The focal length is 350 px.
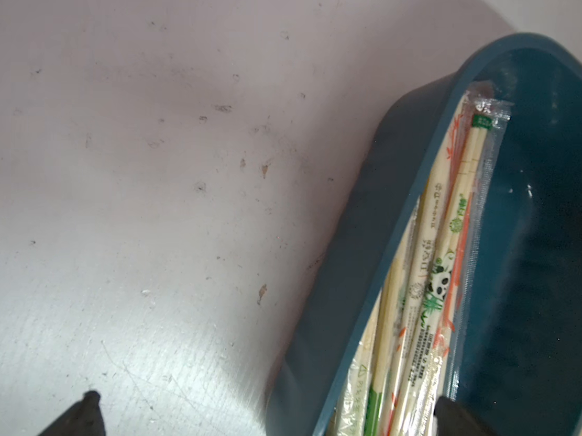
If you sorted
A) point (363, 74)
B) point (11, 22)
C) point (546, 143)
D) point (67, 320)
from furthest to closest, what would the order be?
point (546, 143)
point (363, 74)
point (67, 320)
point (11, 22)

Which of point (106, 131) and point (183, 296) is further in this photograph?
point (183, 296)

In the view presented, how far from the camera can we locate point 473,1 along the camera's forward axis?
0.718 feet

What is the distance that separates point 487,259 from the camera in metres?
0.251

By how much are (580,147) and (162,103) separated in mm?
236

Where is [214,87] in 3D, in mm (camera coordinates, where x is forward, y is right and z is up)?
(167, -37, 58)

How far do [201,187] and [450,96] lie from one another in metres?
0.115

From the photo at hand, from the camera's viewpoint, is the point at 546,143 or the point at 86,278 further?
the point at 546,143

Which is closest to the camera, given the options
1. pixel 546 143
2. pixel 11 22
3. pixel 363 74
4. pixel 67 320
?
pixel 11 22

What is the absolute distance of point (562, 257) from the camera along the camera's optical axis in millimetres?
242

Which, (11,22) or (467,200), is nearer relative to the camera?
(11,22)

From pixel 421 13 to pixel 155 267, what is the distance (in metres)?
0.194

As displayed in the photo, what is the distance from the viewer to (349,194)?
0.202 metres

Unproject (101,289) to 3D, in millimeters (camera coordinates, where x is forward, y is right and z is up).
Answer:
(157, -89, -32)

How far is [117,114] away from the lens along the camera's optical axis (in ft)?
0.497

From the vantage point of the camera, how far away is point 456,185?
213 mm

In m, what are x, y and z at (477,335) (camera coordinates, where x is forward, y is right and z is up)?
(0.257, 0.130, -0.078)

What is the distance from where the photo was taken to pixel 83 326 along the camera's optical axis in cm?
15.6

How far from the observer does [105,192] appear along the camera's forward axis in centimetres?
15.3

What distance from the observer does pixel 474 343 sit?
0.844ft

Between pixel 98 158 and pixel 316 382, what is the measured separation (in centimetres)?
13.5

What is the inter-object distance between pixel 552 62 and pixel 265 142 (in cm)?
13.4

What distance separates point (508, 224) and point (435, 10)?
14.2cm
